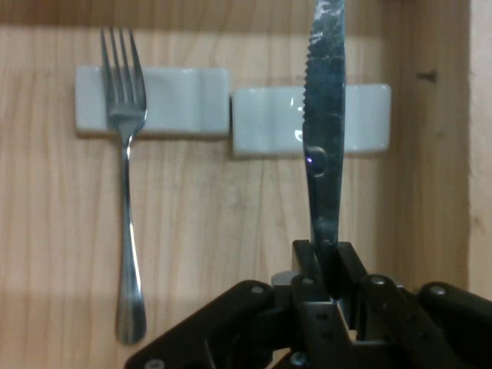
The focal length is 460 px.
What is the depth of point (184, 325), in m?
0.115
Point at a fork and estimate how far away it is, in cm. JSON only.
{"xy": [124, 84], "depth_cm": 33.4}
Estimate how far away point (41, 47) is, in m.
0.361
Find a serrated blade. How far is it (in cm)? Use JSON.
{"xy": [324, 127], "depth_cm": 16.6}
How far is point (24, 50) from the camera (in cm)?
36.1
